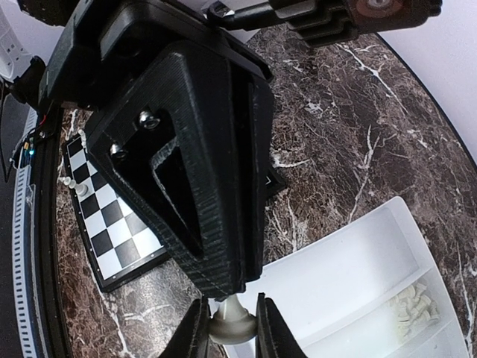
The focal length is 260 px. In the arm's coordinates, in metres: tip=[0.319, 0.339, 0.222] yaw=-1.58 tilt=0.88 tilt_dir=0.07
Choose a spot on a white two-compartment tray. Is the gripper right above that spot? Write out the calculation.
White two-compartment tray: at (332, 290)
Where the gripper would land: (232, 309)
Error right in the image ≈ 0.100 m
Error up in the image ≈ 0.000 m
Image right, in the arm's axes = (cos(yaw), sin(yaw)) = (cos(-1.58), sin(-1.58)) = (-0.009, -1.000)
Image up, in the arm's axes = (-sin(yaw), cos(yaw)) = (1.000, -0.009)
Move = error right × image right + error up × image up = 0.100 × (-0.009, -1.000) + 0.000 × (1.000, -0.009) = (-0.001, -0.100) m
New position = tip + move = (0.319, 0.339) + (-0.001, -0.100) = (0.318, 0.239) m
Length of the move = √((-0.001)² + (-0.100)²) = 0.100 m
Lined up (within 0.02 m)? 0.100 ≥ 0.02, so no
